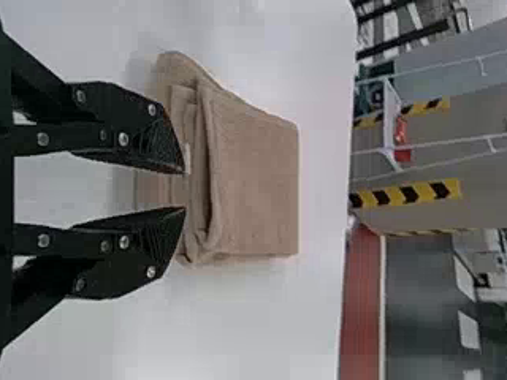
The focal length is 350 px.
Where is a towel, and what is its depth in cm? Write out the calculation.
Location: (236, 190)
Edges: (215, 262), (218, 86)
Apparent span = sqrt((218 - 215)^2 + (262 - 86)^2) = 176 px
Real span ≈ 17.6 cm
Depth = focal length * real span / apparent span = 350 * 17.6 / 176 = 35.0 cm
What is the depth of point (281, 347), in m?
0.442
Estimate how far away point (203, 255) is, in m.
0.310
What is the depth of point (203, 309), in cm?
34.9
